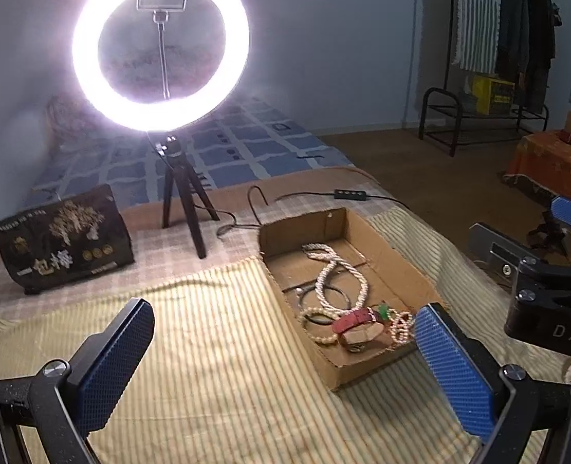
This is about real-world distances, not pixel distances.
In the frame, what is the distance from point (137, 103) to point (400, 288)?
45.6 centimetres

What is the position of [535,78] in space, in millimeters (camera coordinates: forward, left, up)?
(1654, -1945, 1142)

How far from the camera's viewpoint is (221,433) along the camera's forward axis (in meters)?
0.278

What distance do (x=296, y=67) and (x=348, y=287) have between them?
1594 millimetres

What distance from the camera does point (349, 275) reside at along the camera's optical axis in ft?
1.528

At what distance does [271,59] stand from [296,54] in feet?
0.512

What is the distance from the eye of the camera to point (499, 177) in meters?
1.517

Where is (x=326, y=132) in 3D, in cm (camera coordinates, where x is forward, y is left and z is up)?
(198.1, -26.9, 64.5)

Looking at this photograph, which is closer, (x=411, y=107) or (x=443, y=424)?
(x=443, y=424)

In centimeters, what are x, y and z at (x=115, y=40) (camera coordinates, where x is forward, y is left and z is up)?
(32.6, 23.1, 25.6)

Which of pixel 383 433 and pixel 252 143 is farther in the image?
pixel 252 143

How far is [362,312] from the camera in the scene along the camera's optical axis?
337 millimetres

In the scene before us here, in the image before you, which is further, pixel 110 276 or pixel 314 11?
pixel 314 11

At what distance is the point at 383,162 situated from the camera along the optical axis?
1.647 meters

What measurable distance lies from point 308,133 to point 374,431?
974mm

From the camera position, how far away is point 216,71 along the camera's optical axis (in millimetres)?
409

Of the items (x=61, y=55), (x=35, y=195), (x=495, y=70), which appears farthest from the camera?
(x=495, y=70)

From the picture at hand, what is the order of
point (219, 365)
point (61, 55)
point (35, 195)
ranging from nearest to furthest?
point (219, 365) → point (35, 195) → point (61, 55)

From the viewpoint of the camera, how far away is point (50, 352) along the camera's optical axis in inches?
12.89

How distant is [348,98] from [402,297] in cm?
177.0

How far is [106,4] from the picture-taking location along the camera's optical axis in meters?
0.281

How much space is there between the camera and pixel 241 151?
0.934 meters

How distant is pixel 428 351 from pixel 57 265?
0.527 metres
